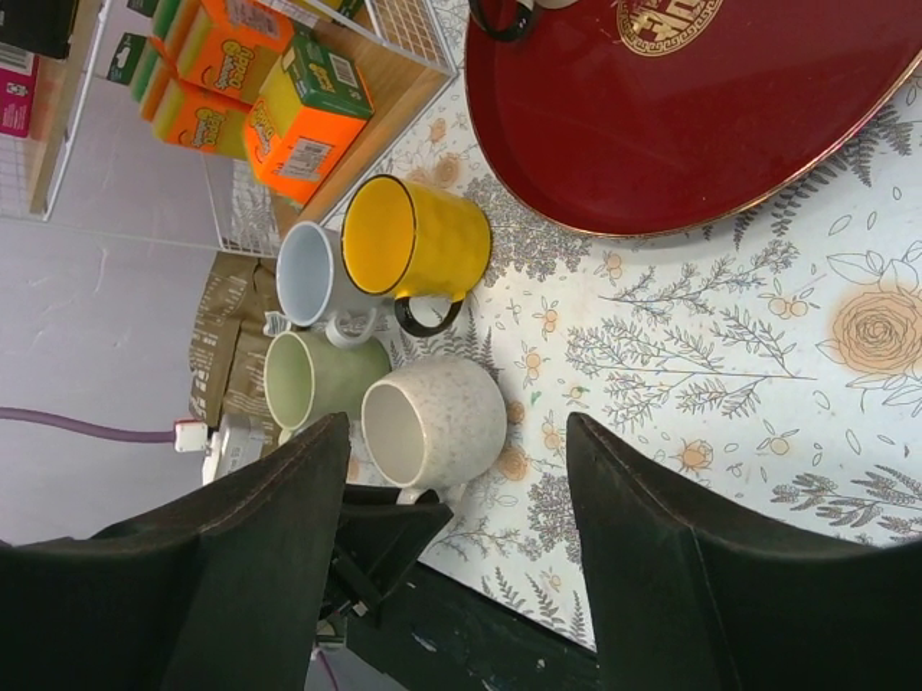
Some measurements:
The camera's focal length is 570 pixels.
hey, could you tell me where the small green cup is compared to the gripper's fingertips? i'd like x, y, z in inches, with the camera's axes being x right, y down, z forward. (-4.8, 0.2, 12.7)
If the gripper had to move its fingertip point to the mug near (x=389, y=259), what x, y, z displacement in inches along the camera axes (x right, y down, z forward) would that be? (-2.3, -3.7, 12.4)
